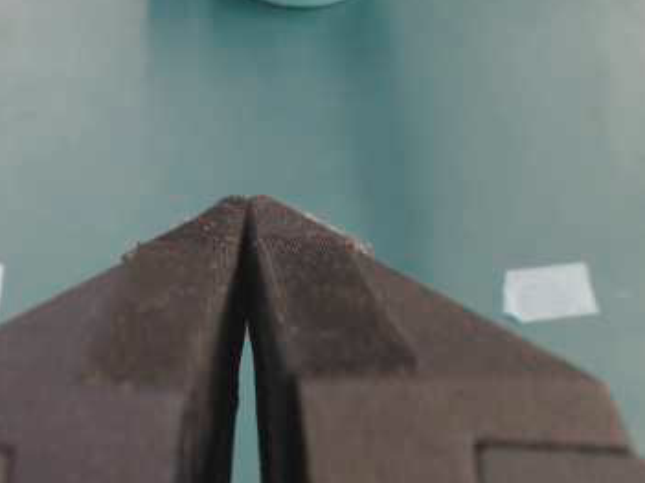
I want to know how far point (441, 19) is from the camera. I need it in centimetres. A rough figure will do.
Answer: Somewhere near 40 centimetres.
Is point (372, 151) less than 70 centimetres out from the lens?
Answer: yes
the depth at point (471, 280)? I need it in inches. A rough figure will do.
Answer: Point (471, 280) sits about 13 inches away.
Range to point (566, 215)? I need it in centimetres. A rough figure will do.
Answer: Roughly 35 centimetres from the viewpoint.
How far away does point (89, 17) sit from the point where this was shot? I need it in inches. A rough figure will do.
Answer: The depth is 15 inches.
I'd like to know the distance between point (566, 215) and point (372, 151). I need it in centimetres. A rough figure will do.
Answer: It's about 6 centimetres.
